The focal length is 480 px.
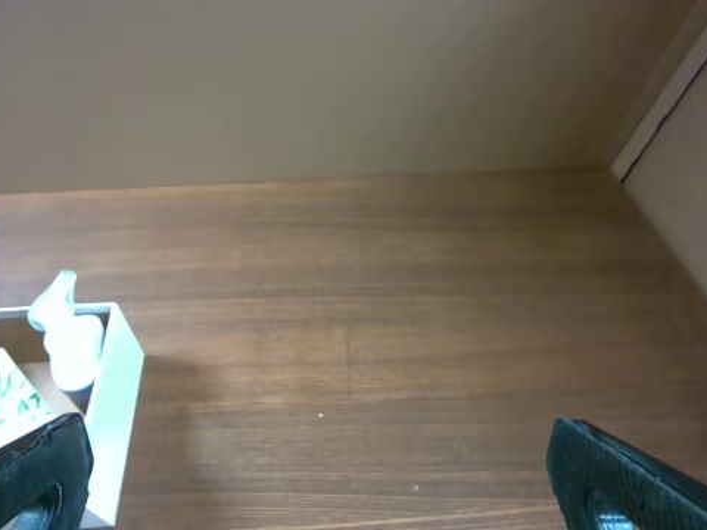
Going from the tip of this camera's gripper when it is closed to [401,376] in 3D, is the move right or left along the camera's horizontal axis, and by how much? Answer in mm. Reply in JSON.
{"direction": "right", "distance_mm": 59}

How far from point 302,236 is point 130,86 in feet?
0.984

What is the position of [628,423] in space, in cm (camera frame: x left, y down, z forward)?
(-29.6, 17.1, 52.7)

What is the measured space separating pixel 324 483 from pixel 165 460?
162 millimetres

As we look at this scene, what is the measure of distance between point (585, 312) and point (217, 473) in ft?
1.577

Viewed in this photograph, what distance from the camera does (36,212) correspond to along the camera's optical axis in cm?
68.9

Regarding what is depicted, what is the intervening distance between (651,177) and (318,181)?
0.515 m

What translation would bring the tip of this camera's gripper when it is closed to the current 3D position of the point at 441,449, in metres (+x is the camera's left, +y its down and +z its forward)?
(-0.094, 0.156, 0.400)

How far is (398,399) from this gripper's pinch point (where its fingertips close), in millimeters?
452

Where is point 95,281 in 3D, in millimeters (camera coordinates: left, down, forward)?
(341, 22, 612)

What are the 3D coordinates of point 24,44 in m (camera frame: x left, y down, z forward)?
(0.391, -0.262, 0.543)

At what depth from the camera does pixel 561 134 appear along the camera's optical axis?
76.6 centimetres

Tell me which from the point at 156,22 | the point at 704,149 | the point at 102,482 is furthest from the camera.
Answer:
the point at 704,149

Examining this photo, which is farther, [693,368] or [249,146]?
[249,146]

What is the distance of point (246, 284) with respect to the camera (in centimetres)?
62.2

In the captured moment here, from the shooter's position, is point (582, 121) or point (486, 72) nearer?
point (486, 72)

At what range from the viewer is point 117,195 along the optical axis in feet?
2.376

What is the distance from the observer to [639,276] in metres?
0.670

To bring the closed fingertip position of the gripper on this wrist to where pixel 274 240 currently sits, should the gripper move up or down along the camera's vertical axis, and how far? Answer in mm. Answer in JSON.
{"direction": "up", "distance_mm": 69}

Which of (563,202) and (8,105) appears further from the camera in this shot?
(563,202)

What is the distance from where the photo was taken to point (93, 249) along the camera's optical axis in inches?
25.55

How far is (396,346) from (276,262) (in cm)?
20.2

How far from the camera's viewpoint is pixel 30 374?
51.9cm

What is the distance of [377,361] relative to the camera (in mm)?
558

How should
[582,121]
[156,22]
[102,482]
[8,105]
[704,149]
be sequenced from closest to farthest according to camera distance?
[102,482], [156,22], [8,105], [704,149], [582,121]

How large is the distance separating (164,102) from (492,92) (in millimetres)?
457

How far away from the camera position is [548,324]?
1.995 feet
